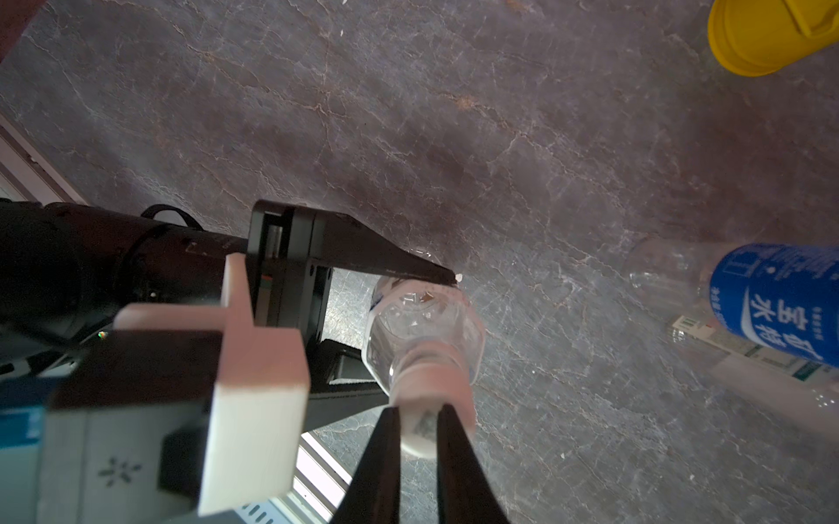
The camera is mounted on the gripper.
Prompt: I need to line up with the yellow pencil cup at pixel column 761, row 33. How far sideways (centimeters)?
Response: Right by 29.2 cm

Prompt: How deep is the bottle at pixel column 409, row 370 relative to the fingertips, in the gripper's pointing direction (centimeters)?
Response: 1.2 cm

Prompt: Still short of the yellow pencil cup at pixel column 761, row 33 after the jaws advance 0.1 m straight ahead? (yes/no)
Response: Yes

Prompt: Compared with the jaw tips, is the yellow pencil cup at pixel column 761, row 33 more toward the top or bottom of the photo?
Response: Top

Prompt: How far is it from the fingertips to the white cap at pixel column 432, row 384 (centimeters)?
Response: 1.3 cm

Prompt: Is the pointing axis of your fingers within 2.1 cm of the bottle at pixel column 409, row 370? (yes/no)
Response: Yes

